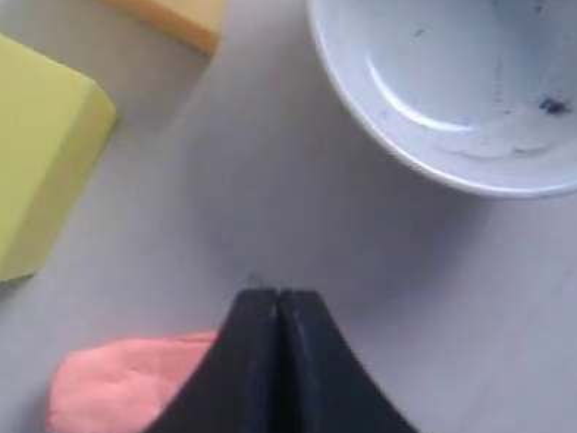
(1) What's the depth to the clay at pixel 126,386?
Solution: It's roughly 9.6 inches from the lens.
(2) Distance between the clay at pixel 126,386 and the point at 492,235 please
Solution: That's roughly 5.5 inches.
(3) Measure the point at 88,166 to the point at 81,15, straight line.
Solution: I'd say 2.2 inches.
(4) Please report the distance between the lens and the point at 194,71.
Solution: Estimated at 10.1 inches.
